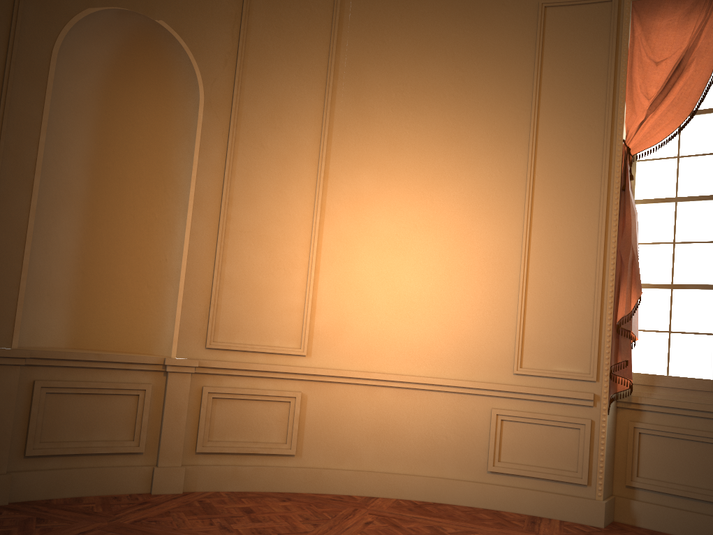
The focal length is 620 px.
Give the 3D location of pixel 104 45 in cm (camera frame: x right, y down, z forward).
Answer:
(-173, -152, 442)

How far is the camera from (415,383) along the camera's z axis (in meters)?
4.49

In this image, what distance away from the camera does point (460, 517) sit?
4022mm

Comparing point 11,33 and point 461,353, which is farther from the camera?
point 461,353

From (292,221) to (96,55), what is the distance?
5.69 ft

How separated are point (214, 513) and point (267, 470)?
0.67 metres

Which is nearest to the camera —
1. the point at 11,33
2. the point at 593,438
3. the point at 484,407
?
the point at 11,33

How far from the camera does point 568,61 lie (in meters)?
4.61

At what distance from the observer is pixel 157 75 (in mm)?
4615

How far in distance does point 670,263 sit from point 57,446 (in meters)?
4.21

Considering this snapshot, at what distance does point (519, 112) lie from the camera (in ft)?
15.3

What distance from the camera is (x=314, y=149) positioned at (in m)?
4.66

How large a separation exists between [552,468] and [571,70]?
2900mm

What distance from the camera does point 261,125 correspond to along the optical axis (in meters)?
4.58

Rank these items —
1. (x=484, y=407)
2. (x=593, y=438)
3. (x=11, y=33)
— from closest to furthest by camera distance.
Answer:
(x=11, y=33)
(x=593, y=438)
(x=484, y=407)

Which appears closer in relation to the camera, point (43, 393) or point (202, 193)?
point (43, 393)

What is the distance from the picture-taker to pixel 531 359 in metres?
4.38

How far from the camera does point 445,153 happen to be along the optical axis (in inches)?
186

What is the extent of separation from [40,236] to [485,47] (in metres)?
3.43

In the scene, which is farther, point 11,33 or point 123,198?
point 123,198

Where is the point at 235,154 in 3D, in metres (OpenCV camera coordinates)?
(-0.86, -0.81, 4.50)

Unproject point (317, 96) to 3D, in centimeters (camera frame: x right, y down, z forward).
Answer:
(-29, -127, 471)

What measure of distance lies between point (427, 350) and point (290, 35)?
2545 mm
